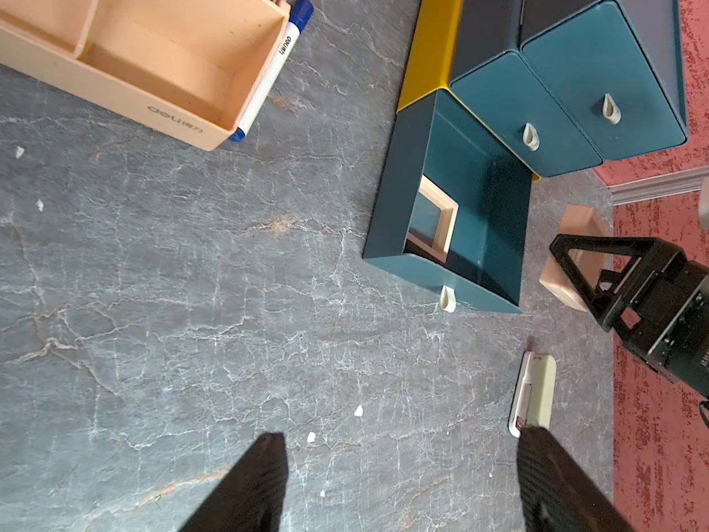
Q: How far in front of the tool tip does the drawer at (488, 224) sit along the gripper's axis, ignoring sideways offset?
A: The remaining forward travel before the fingers are even with the drawer at (488, 224) is 15.5 in.
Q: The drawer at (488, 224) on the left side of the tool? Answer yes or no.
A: No
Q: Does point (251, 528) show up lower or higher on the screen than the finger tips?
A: Point (251, 528) is lower in the photo.
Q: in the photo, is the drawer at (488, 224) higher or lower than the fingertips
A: The drawer at (488, 224) is higher in the photo.
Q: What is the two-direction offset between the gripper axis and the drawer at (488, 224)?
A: The alignment correction needed for the drawer at (488, 224) in gripper coordinates is 4.5 in right and 5.3 in down.
